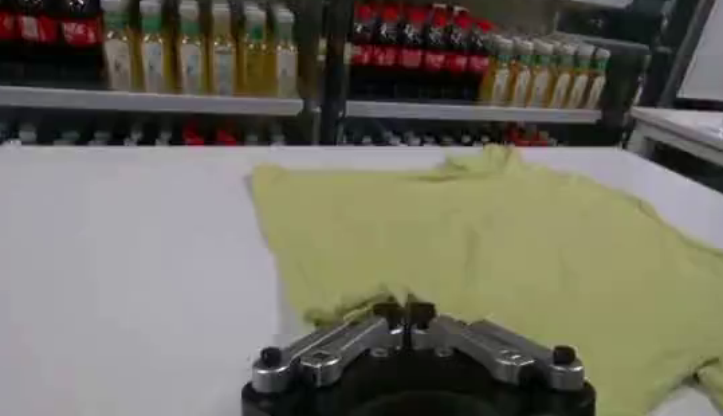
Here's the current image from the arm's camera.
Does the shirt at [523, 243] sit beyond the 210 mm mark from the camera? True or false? True
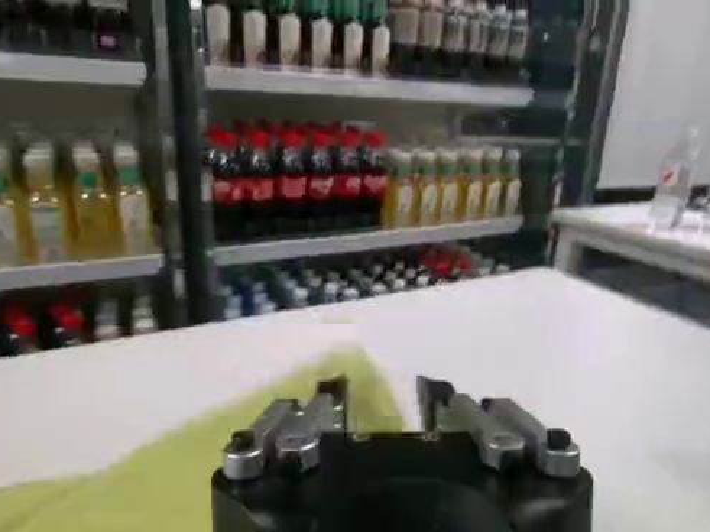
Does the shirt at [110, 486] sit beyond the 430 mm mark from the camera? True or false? False
